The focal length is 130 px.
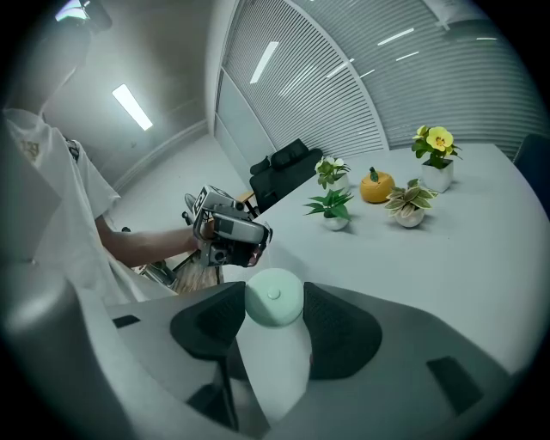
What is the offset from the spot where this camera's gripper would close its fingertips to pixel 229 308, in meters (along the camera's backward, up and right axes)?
(0.032, -0.006, -0.022)

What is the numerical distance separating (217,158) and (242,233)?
369.6cm

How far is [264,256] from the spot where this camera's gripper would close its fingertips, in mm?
281

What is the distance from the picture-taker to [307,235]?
360 mm

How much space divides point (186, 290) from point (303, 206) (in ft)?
9.14

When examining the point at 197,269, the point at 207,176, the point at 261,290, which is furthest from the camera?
the point at 207,176

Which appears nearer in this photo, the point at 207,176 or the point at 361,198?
the point at 361,198

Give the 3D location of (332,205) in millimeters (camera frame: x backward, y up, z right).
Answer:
(-292, 33, 139)

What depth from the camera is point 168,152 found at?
2.67 m

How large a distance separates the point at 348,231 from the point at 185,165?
12.856 feet

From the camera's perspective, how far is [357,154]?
28.41 inches

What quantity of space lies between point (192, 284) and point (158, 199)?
240.5cm

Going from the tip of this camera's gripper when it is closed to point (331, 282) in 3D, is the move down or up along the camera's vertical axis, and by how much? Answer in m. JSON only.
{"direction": "down", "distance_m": 0.058}

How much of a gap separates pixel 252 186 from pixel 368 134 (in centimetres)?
143.2

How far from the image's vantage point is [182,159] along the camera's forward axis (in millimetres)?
2851

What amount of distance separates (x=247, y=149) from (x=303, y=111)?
1.42 meters

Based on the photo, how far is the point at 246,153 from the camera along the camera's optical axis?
214.5cm

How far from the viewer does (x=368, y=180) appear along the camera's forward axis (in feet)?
0.97

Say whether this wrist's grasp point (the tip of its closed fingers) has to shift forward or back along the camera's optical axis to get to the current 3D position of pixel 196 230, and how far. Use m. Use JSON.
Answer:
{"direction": "forward", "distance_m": 0.109}

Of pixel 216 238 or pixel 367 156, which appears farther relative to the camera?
pixel 367 156

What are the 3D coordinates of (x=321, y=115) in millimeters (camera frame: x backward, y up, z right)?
(-733, 728, 337)

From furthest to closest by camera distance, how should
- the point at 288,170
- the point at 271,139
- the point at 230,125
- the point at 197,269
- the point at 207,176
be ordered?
the point at 207,176, the point at 197,269, the point at 230,125, the point at 271,139, the point at 288,170

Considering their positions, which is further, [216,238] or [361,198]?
[361,198]

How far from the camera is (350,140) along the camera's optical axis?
70.3cm

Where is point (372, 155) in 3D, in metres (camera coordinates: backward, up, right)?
(-0.584, 0.360, 0.557)

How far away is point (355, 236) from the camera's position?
0.26m

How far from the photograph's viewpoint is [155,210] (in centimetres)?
278.3
